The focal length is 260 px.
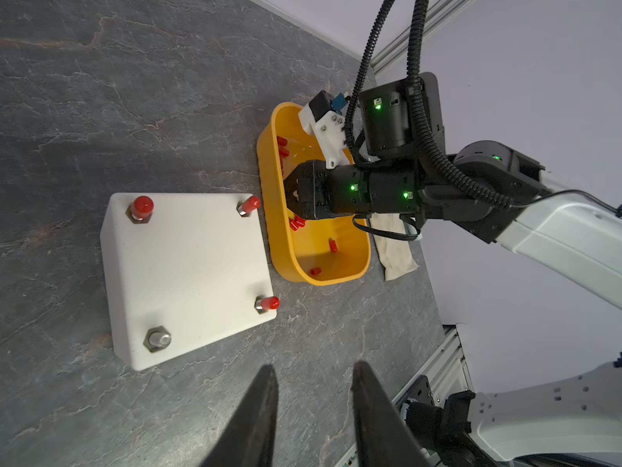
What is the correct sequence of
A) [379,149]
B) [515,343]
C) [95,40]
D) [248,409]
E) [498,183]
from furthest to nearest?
[515,343] → [95,40] → [379,149] → [498,183] → [248,409]

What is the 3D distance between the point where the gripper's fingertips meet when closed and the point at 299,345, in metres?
0.292

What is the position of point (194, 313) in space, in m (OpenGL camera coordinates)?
(-0.083, -0.053, -0.187)

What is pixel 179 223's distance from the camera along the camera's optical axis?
0.192 m

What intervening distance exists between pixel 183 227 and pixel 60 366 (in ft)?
0.505

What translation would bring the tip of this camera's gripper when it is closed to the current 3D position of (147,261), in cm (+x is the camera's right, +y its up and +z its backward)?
(-10.8, 3.2, -7.7)

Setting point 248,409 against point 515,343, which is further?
point 515,343

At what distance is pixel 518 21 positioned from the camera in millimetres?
552

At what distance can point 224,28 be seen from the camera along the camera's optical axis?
402mm

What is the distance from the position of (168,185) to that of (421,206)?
270 mm

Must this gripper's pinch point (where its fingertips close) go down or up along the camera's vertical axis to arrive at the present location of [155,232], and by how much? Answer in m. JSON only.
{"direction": "up", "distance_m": 0.050}

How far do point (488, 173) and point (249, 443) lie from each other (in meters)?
0.221

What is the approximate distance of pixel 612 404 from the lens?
0.245m

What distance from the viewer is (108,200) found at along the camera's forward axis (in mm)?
258

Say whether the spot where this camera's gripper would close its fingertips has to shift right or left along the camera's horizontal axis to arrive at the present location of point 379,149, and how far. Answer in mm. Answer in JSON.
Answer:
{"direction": "right", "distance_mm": 60}

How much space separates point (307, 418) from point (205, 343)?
0.238m

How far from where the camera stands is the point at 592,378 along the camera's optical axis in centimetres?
27.1

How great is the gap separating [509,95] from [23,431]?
85.8 centimetres

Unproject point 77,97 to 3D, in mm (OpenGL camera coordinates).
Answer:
(-233, 127, -259)

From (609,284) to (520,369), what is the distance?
0.588m

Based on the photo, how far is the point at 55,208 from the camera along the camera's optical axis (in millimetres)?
231

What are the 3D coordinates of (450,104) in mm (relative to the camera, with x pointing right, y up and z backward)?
(345, 297, -646)

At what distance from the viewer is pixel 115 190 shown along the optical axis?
26.4 cm

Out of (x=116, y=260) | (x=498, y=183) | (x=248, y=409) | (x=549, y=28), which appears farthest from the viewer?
(x=549, y=28)

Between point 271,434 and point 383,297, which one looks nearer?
point 271,434

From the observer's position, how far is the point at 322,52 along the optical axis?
22.47 inches

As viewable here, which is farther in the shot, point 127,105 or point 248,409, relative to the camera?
point 127,105
